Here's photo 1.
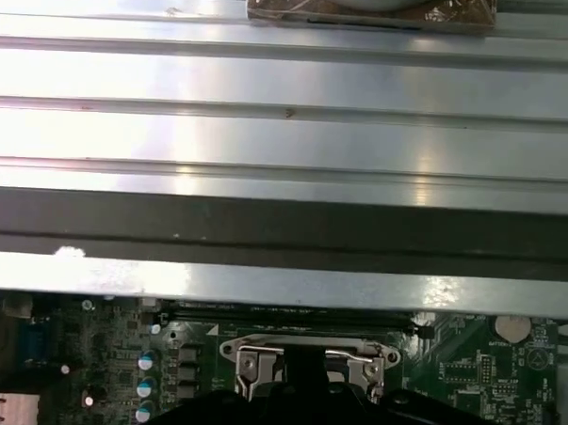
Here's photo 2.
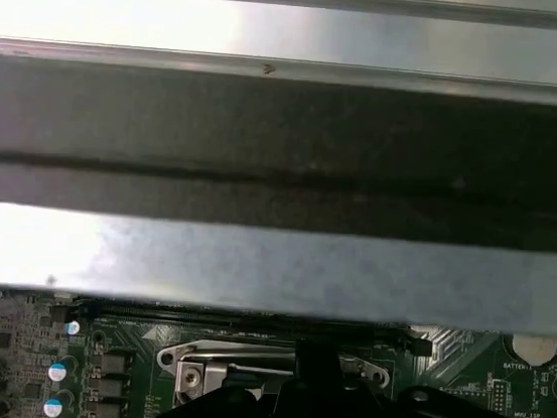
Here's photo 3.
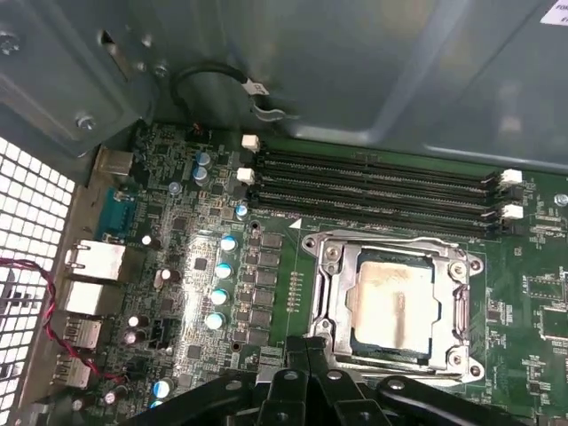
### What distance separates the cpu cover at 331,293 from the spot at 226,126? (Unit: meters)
About 0.115 m

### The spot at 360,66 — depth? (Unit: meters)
About 0.152 m

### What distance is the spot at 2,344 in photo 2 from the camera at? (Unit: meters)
About 0.181 m

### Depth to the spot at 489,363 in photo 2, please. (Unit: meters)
About 0.175 m

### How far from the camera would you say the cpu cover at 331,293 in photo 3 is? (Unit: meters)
About 0.188 m

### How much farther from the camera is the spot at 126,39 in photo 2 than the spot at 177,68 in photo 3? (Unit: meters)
0.049 m

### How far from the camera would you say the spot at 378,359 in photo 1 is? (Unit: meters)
About 0.208 m

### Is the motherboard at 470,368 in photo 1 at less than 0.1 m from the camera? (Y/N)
N

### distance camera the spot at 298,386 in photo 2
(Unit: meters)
About 0.111 m

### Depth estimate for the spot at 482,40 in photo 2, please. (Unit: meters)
About 0.210 m

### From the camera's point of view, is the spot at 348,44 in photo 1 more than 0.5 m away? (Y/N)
N

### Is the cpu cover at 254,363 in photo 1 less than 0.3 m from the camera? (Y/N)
Y

